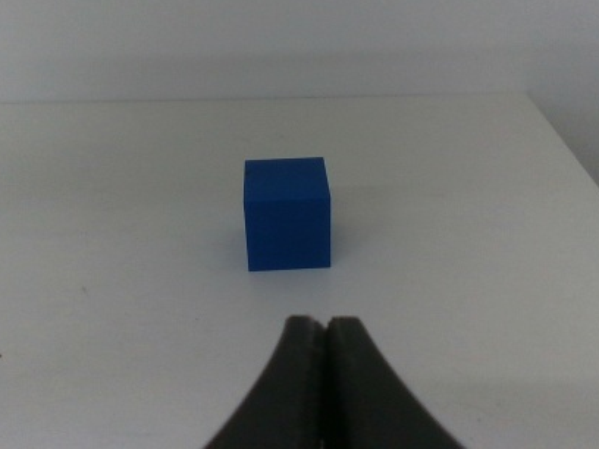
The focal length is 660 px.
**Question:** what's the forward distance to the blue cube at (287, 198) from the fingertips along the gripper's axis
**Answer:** That'd be 0.252 m.

